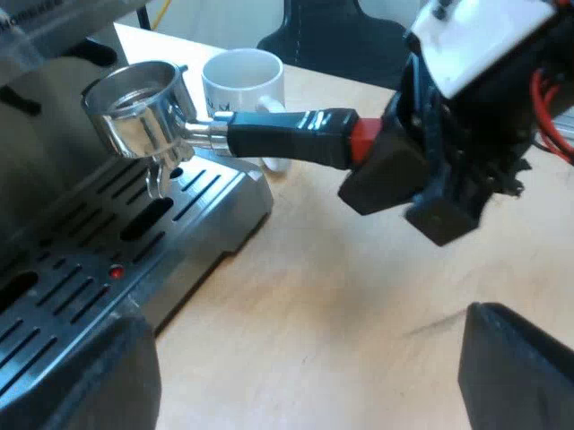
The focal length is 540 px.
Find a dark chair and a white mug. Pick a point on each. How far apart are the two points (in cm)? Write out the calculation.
Dark chair: pixel (341, 37), depth ≈ 120.4 cm
White mug: pixel (244, 79), depth ≈ 57.4 cm
Difference in the image plane ≈ 30.7 cm
Depth difference = 120.4 - 57.4 = 63.0 cm
Total distance = √(difference in the image plane² + depth difference²) = √(30.7² + 63.0²) = 70.1 cm
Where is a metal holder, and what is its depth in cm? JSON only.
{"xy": [143, 107], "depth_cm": 32.3}
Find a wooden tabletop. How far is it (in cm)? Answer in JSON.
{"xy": [359, 286], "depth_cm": 45.5}
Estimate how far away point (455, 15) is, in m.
0.217
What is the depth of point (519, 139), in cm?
23.0
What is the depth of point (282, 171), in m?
0.545
